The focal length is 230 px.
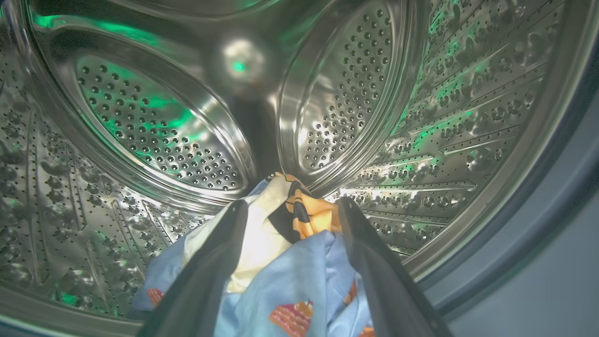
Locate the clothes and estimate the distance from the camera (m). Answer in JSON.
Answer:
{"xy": [290, 275], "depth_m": 0.125}

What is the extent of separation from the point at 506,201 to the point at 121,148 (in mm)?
447

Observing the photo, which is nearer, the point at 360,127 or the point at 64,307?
the point at 64,307

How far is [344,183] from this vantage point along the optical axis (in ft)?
1.340

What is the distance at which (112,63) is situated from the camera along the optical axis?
28.9cm

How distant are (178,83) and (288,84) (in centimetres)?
15.6

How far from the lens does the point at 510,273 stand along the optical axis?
0.108 metres

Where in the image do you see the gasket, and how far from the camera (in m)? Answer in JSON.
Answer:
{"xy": [552, 178], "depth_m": 0.101}

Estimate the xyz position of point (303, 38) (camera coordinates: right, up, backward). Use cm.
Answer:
(0.3, 19.5, -30.7)

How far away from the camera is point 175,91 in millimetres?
319

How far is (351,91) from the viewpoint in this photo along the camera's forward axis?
359mm

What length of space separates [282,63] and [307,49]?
0.133 ft

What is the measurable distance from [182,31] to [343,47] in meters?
0.217

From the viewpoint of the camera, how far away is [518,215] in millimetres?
113

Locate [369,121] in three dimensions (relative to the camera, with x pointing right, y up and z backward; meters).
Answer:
(0.114, 0.099, -0.382)

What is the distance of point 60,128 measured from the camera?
10.63 inches

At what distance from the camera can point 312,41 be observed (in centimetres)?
31.2

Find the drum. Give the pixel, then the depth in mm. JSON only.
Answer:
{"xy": [154, 135], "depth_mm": 345}

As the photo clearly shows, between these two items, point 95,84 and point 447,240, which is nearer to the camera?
point 447,240

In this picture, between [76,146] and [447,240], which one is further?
[76,146]
